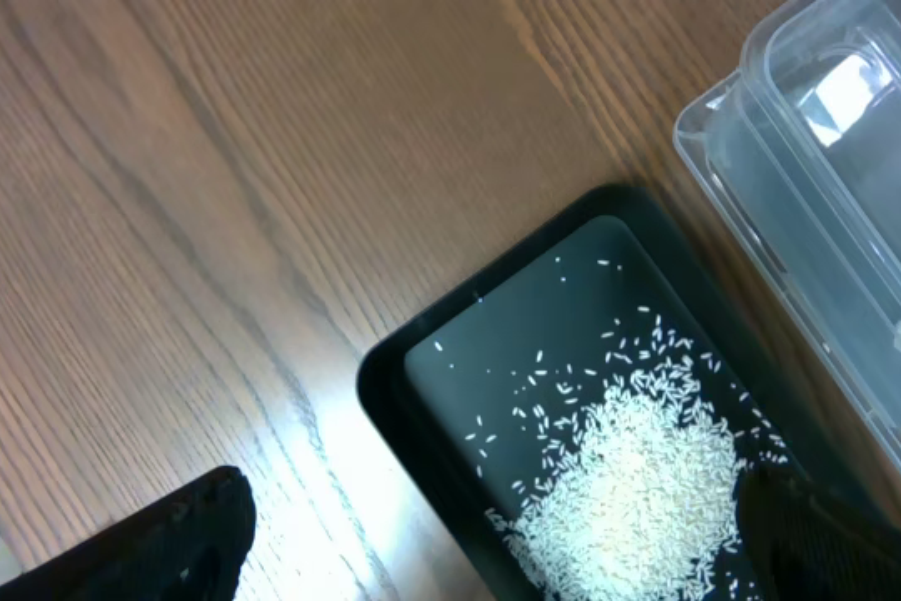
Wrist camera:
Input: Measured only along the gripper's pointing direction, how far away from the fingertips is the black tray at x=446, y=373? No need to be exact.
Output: 20 centimeters
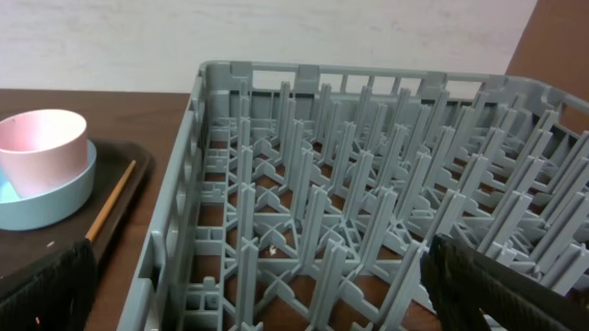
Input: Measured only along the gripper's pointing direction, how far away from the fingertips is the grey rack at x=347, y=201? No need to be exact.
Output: 20 centimeters
